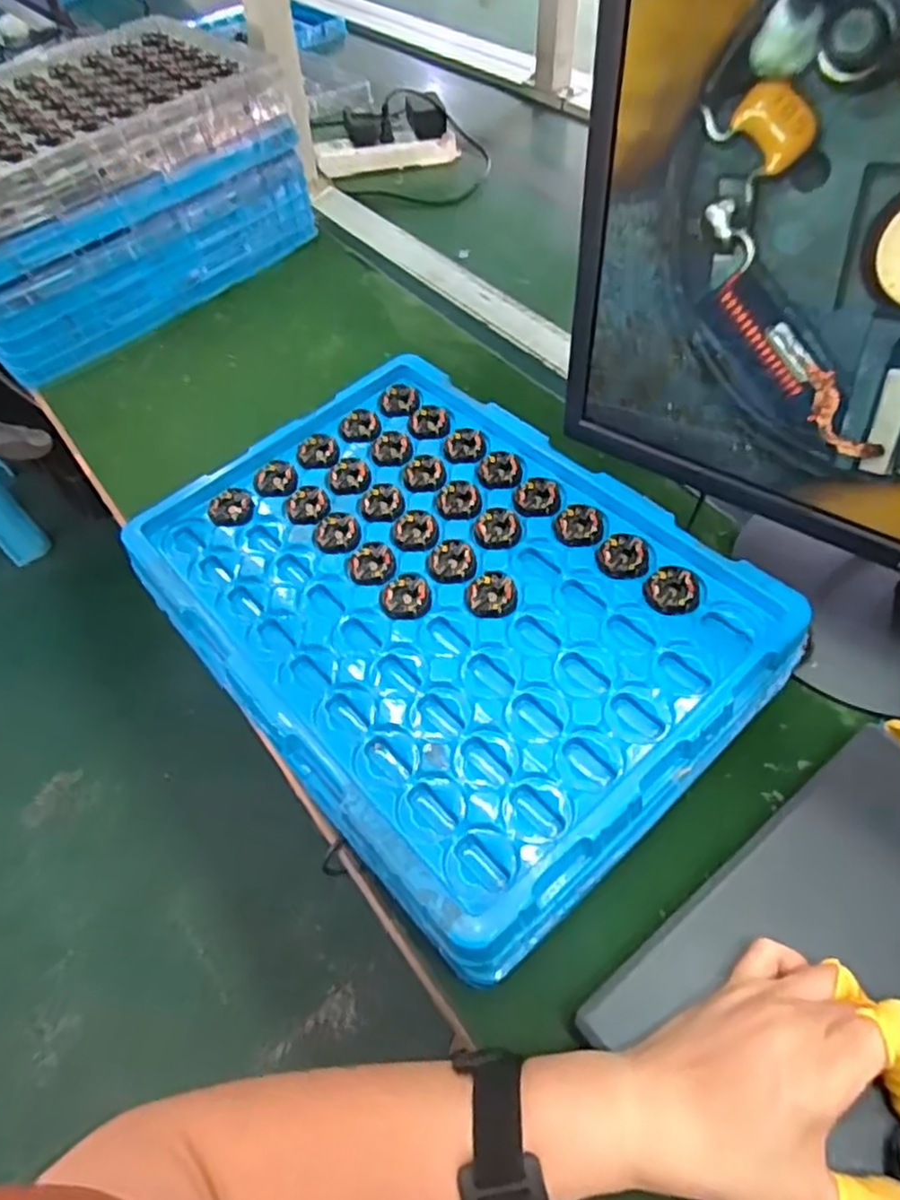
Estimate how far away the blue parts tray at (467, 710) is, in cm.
47.1
